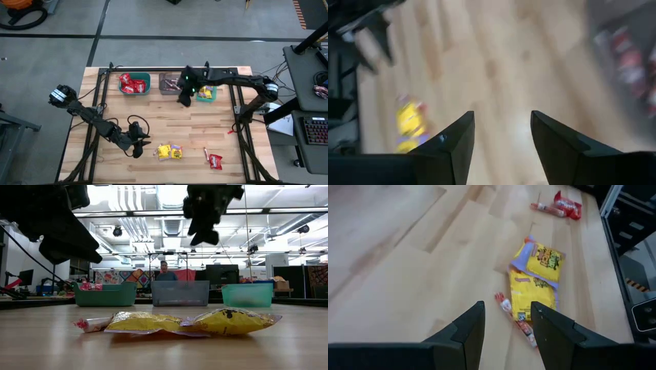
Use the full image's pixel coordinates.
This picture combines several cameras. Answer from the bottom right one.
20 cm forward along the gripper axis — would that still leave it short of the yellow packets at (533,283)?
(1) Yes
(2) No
2
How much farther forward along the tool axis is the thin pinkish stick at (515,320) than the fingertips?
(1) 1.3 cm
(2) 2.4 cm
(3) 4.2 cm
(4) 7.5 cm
4
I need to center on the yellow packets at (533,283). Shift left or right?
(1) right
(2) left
1
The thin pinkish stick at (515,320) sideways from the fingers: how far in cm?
1.6 cm right
